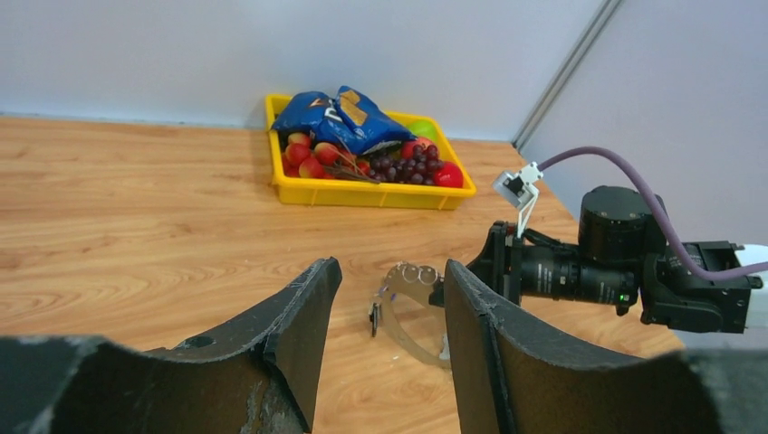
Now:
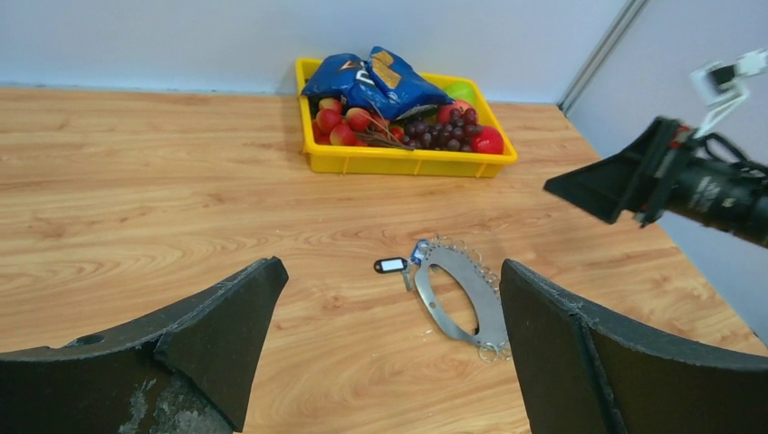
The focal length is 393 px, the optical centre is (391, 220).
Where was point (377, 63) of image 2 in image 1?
[344, 102]
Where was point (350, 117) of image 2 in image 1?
[318, 151]
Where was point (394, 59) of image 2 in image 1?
[360, 98]
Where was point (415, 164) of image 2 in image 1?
[380, 196]
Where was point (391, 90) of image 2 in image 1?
[358, 127]
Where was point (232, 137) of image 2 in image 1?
[200, 169]
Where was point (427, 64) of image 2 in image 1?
[391, 103]
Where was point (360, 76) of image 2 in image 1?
[329, 113]
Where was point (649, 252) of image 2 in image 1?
hidden
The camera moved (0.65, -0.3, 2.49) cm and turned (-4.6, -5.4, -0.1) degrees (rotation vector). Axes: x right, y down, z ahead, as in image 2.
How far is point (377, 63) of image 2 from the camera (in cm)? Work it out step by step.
In image 1: (344, 102)
Lens distortion: small
Corrected for the turn = (344, 102) rotated by (4.6, 5.4, 0.1) degrees = (381, 68)
Parallax in y = 68 - 63 = 5 px, too small to triangulate
Estimated depth ≈ 65.6 cm
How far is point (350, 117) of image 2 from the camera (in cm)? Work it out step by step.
In image 1: (318, 151)
Lens distortion: small
Corrected for the turn = (318, 151) rotated by (4.6, 5.4, 0.1) degrees = (355, 119)
Parallax in x = 355 - 350 = 5 px, too small to triangulate
Estimated depth ≈ 62.4 cm
